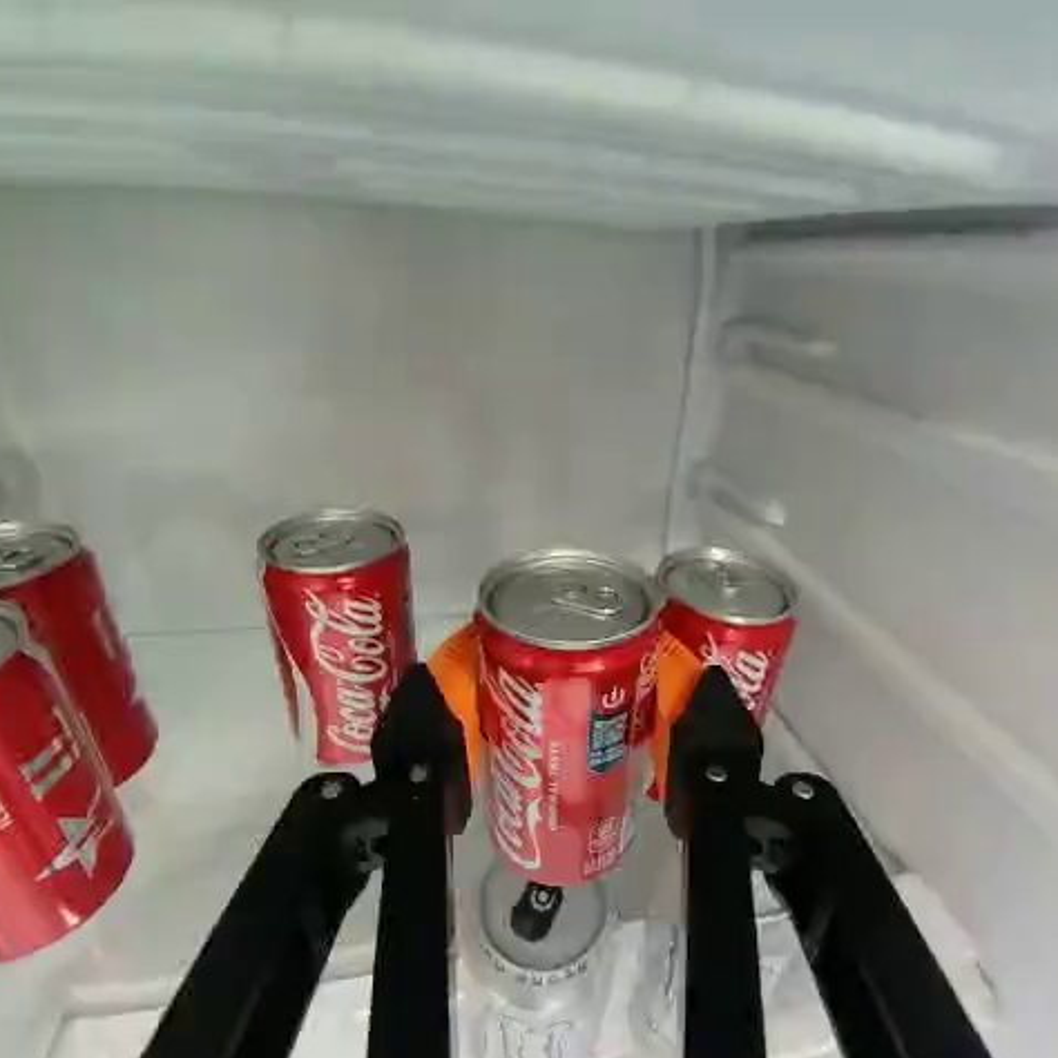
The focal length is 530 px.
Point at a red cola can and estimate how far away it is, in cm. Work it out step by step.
Pixel: (726, 603)
Edge pixels: (675, 553), (781, 659)
Size in the image = √((781 − 675)² + (659 − 553)²) = 150 px
Actual size ≈ 5.8 cm
Depth = focal length × actual size / size in the image = 530 × 5.8 / 150 = 20.5 cm
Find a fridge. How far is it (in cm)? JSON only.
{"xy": [77, 347], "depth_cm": 27.8}
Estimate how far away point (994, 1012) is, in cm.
17.2
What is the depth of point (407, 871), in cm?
10.4
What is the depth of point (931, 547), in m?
0.19
